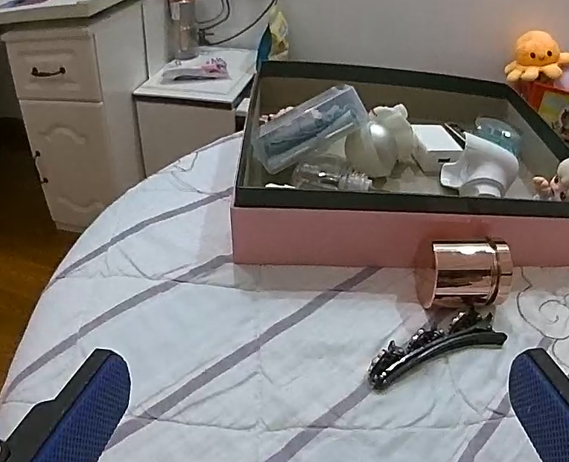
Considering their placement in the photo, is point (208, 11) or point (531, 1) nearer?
point (531, 1)

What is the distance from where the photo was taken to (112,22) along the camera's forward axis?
3.300 ft

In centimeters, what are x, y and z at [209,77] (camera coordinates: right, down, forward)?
(-21.4, -43.0, 122.9)

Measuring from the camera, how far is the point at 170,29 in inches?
51.30

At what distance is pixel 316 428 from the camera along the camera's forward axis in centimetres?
21.5

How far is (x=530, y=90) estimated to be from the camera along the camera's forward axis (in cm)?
112.2

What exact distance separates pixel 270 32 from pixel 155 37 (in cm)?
35.4

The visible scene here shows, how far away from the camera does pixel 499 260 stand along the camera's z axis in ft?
0.850

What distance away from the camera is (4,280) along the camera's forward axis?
1205mm

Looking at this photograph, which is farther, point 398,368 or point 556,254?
point 556,254

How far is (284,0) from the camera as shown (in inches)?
51.60

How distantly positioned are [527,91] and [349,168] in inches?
42.92

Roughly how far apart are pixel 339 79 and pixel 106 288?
0.315m

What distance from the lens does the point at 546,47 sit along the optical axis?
3.478 feet

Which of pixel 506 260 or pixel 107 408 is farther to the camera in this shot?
pixel 506 260

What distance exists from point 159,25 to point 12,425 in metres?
1.285

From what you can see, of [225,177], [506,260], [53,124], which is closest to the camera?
[506,260]

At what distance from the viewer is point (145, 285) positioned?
0.283m

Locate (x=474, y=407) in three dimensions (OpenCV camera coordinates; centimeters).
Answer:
(10.2, 9.8, 22.3)

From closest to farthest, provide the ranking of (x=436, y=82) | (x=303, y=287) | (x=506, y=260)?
(x=506, y=260) < (x=303, y=287) < (x=436, y=82)

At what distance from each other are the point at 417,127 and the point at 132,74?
0.990 metres

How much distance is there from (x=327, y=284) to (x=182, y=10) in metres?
1.247

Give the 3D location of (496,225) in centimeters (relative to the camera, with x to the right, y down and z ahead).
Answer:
(14.1, -0.3, 28.3)
